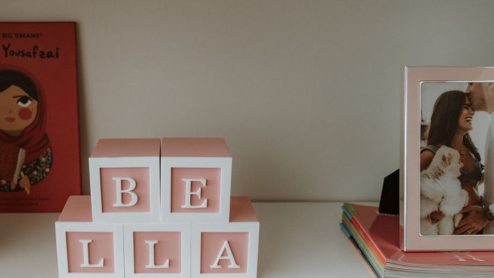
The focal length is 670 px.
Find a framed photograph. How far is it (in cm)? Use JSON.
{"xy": [470, 159], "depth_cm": 72.7}
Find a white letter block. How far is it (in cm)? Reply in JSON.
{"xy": [87, 245], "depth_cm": 71.4}
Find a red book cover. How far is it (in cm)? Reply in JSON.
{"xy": [6, 107], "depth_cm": 86.3}
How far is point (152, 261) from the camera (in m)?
0.717
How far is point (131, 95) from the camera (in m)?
0.873
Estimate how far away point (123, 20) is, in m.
0.840
